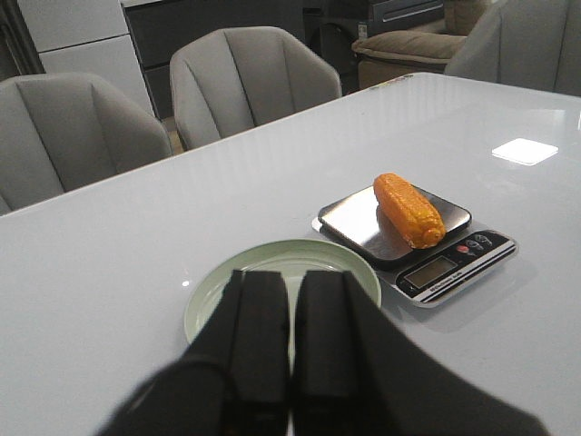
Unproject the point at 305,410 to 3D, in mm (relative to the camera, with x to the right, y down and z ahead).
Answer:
(2, 36, 77)

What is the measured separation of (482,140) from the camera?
755 millimetres

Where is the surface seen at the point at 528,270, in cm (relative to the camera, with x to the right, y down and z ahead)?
(24.9, 7.6, 47.1)

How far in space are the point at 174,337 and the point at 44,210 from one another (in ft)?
1.520

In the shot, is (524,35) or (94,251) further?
(524,35)

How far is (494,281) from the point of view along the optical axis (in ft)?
1.522

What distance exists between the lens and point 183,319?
0.439 m

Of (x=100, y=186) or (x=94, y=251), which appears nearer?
(x=94, y=251)

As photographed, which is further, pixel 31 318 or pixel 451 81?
pixel 451 81

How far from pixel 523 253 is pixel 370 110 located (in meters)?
0.542

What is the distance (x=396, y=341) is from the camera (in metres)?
0.080

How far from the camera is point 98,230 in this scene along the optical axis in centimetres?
68.9

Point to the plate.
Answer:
(218, 292)

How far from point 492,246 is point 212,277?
30.5cm

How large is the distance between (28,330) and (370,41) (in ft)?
5.884

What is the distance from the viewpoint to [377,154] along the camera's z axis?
76.9 cm

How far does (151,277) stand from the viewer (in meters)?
0.561

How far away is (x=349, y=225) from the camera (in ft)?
1.721
